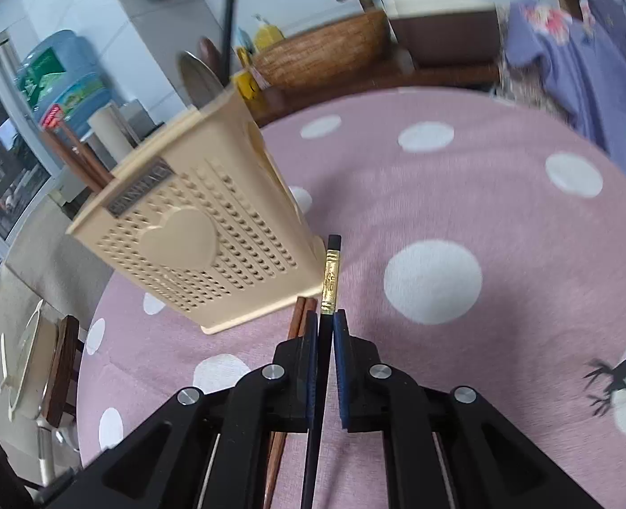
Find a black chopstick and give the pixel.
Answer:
[331,269]

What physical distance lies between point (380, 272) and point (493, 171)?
0.150m

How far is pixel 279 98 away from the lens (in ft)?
2.128

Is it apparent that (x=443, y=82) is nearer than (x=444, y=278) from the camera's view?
No

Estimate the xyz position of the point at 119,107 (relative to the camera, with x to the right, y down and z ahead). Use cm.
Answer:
(-64.9, -48.1, 64.6)

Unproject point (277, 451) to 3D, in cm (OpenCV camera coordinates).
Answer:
(-2.4, 12.5, 14.2)

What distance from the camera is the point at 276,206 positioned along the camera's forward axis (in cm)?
15.4

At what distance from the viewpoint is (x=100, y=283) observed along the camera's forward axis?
31.78 inches

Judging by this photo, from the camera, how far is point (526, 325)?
0.417ft

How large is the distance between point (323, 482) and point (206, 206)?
174 mm

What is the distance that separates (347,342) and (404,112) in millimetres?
356

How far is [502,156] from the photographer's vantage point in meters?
0.215

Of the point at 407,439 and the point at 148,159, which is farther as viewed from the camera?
the point at 148,159

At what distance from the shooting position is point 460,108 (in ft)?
0.965

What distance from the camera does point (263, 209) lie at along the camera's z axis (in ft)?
0.491

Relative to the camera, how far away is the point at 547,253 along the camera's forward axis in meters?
0.144

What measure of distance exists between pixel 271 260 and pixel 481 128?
0.280 meters

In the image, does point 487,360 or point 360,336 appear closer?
point 487,360
